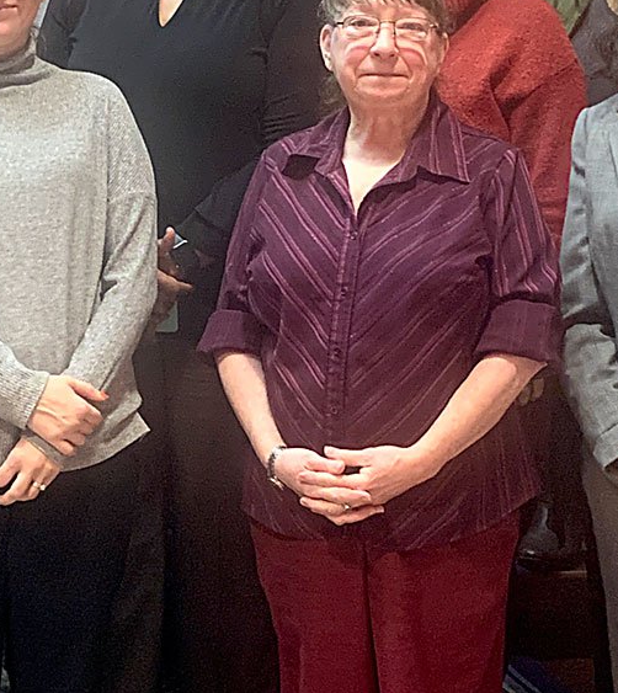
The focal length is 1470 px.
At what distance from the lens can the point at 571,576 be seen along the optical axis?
2543 mm

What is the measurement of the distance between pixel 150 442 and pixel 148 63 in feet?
1.74

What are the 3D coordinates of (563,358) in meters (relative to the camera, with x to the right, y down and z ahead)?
(0.33, 0.02, 1.95)

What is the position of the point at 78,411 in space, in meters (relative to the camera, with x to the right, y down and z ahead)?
(-0.28, 0.08, 1.73)

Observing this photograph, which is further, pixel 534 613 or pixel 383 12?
pixel 534 613

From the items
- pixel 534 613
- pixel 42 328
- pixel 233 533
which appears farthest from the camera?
pixel 534 613

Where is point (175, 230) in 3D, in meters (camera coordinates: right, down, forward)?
(-0.19, -0.16, 2.04)

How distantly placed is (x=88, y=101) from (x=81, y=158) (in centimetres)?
9

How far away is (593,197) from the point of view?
1939 millimetres

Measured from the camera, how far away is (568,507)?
238cm

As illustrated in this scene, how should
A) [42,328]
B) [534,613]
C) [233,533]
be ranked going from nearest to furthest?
[42,328]
[233,533]
[534,613]

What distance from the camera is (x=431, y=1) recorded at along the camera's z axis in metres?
1.79

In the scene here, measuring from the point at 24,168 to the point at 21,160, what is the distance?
0.01m

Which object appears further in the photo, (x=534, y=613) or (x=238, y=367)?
(x=534, y=613)

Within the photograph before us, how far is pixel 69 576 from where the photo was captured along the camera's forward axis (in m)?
1.80

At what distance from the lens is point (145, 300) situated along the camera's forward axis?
6.01ft

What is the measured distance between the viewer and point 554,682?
245cm

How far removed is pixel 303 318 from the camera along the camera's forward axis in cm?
180

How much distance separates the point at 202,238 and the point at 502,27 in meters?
0.50

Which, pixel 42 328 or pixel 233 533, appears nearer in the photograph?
pixel 42 328

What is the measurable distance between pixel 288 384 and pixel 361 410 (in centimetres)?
10

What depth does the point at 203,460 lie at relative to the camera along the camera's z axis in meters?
2.07

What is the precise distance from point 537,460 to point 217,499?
0.46 m
